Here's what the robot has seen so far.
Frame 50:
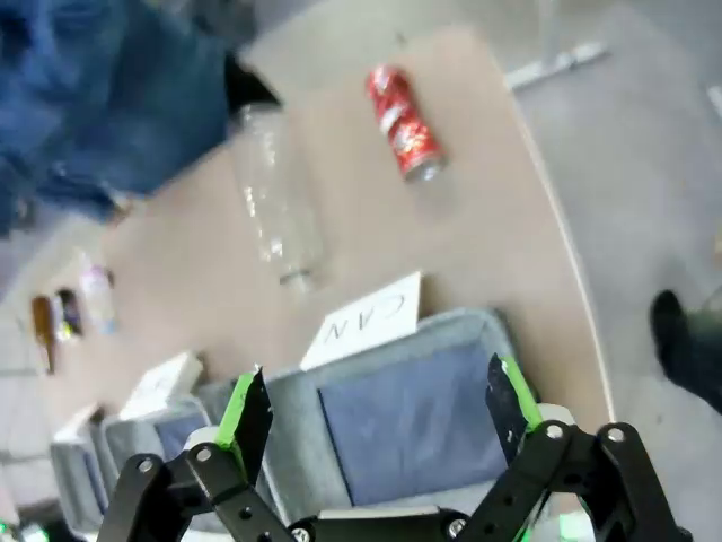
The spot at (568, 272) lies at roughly 15.8 inches from the camera.
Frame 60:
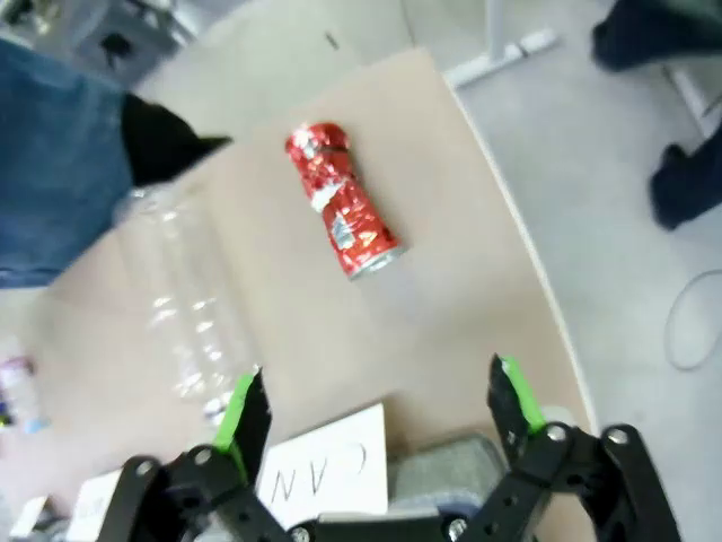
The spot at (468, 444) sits 12.2 inches from the camera.
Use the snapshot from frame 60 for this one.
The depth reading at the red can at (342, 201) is 12.4 inches.
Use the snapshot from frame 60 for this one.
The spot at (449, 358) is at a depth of 13.3 inches.
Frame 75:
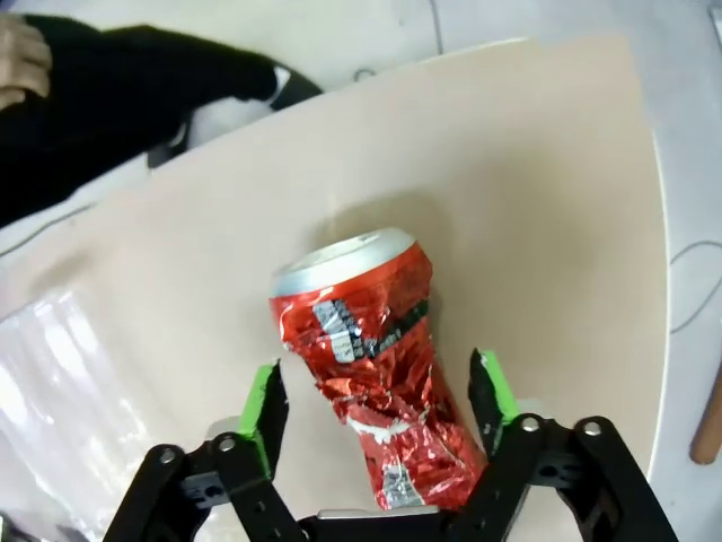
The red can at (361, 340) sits 4.8 inches from the camera.
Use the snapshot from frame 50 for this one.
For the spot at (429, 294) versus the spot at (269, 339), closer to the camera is the spot at (429, 294).
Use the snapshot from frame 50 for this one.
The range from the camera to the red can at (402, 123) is 17.0 inches.
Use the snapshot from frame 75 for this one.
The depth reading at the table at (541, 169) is 5.5 inches.
